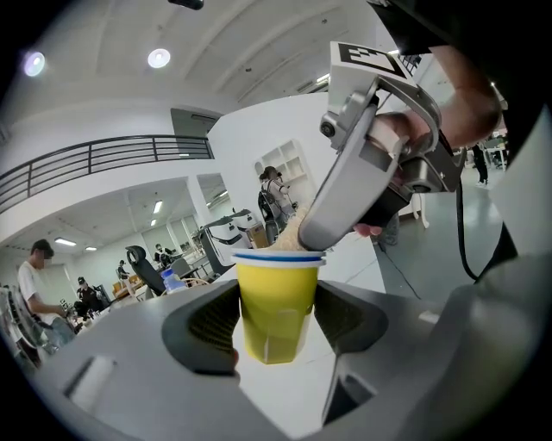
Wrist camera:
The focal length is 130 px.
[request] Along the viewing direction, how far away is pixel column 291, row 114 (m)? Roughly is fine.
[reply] 2.1 m.
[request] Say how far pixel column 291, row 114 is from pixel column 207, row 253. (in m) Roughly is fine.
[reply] 3.1 m.
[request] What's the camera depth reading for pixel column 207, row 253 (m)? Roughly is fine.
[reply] 2.2 m.
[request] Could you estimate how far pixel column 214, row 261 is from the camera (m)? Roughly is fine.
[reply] 2.2 m.
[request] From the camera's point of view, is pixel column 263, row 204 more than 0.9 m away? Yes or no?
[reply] Yes.
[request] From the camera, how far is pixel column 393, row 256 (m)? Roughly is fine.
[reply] 1.4 m.
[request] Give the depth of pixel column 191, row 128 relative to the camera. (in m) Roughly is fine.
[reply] 4.0 m.
